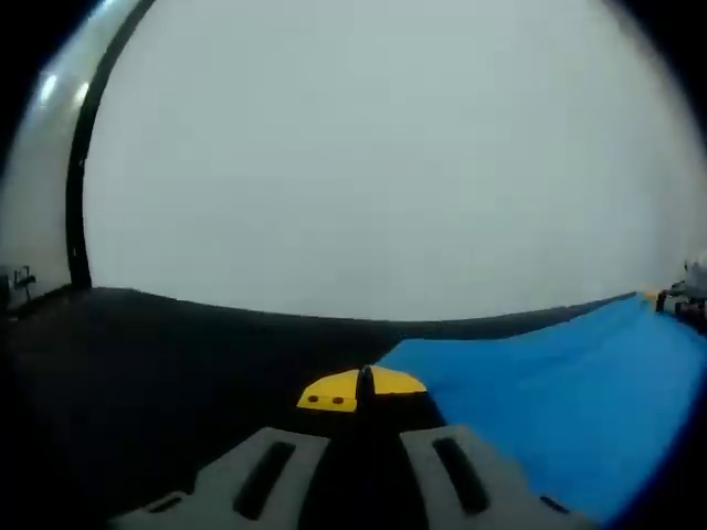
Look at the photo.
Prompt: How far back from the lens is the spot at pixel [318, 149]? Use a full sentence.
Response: The spot at pixel [318, 149] appears at a camera distance of 20.7 centimeters.

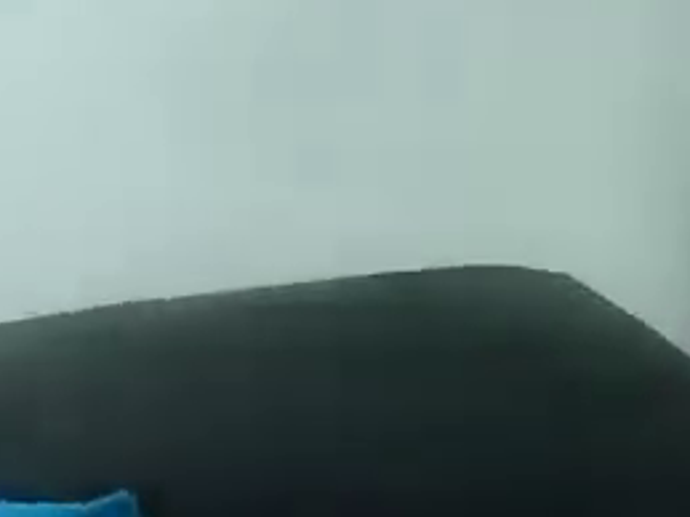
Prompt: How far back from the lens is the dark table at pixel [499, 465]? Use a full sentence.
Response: The dark table at pixel [499, 465] appears at a camera distance of 17.2 centimeters.

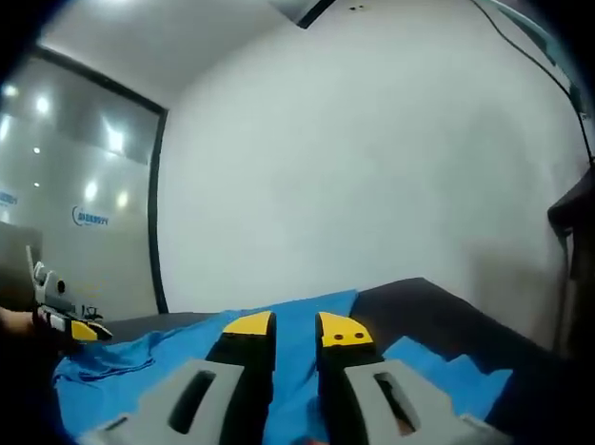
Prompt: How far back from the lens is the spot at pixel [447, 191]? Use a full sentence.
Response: The spot at pixel [447, 191] appears at a camera distance of 50.3 centimeters.

